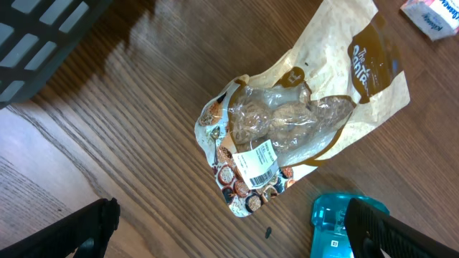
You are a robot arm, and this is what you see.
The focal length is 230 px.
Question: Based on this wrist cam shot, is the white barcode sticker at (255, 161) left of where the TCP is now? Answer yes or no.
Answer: no

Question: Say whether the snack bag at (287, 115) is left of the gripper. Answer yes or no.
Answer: no

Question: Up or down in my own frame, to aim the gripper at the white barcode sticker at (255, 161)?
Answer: down

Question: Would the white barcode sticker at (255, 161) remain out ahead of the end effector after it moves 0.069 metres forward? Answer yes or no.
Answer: yes

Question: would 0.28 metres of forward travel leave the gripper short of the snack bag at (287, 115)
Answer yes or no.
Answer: no

